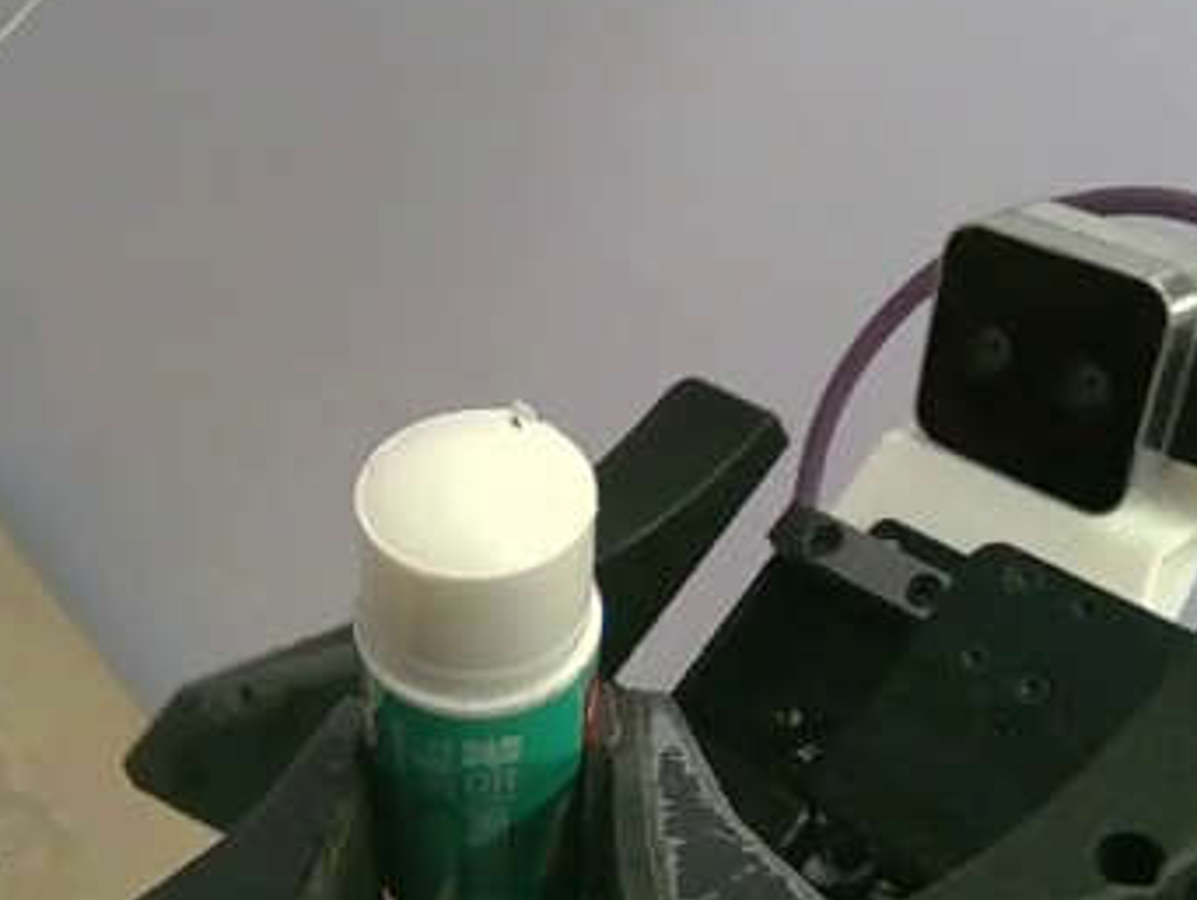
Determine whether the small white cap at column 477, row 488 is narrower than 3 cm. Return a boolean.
True

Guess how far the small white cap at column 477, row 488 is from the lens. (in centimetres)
10.9

